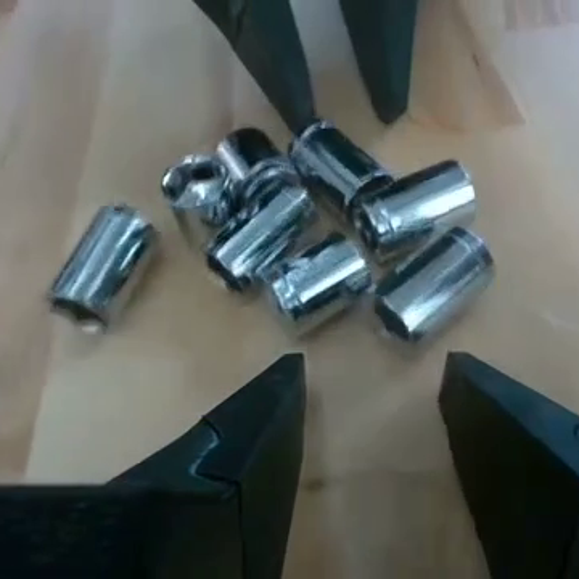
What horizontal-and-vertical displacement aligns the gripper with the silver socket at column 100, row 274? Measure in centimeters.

Left 6.3 cm and up 1.8 cm.

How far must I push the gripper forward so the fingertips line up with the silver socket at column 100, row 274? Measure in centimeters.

Approximately 1.1 cm.

